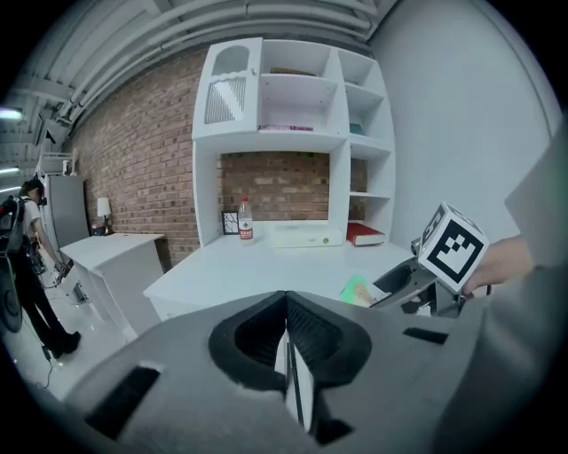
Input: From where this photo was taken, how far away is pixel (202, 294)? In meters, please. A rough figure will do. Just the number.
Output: 0.29
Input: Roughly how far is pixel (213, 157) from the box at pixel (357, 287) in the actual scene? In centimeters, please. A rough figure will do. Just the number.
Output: 87
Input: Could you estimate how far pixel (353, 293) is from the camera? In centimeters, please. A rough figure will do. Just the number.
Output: 18
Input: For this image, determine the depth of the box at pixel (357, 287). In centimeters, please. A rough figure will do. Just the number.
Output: 19
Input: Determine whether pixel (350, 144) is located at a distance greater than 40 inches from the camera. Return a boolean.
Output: false
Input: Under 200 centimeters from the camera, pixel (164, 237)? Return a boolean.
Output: true
